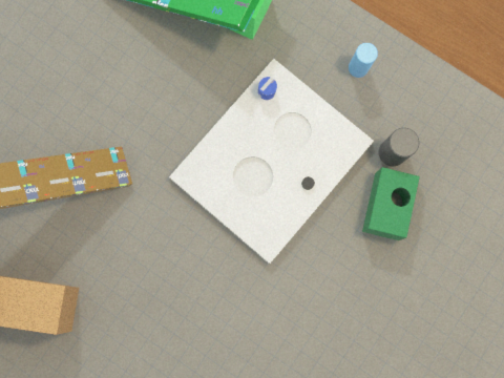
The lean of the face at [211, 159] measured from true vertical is 90 degrees.
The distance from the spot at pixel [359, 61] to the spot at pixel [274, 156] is 14.9 cm.
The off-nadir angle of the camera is 8 degrees.
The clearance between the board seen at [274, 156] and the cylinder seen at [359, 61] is 5.0 cm.
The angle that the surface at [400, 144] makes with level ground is 0 degrees.
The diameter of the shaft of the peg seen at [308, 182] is 1.5 cm.
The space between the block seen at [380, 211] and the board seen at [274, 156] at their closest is 2.6 cm.
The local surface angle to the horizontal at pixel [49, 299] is 0 degrees.
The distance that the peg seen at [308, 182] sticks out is 0.7 cm.
